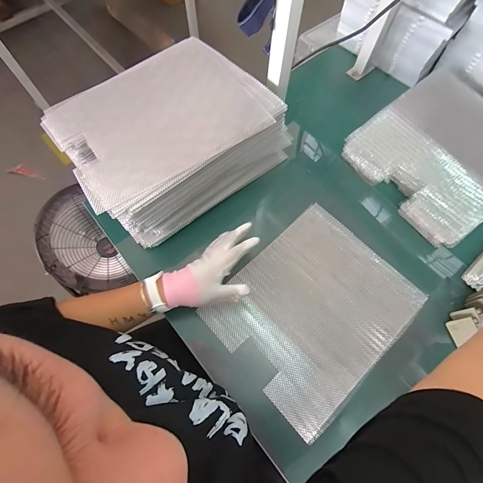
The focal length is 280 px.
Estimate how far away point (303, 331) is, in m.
0.50
